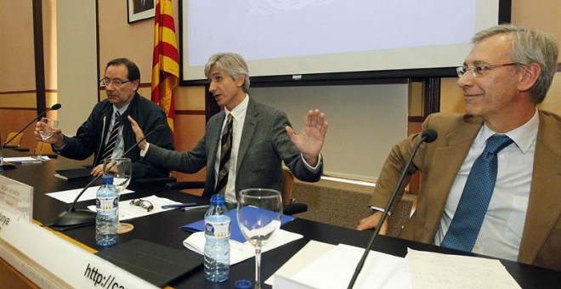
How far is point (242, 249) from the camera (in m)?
1.096
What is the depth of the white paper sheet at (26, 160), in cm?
262.9
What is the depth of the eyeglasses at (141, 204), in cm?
151.5
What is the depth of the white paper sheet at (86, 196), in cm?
168.5
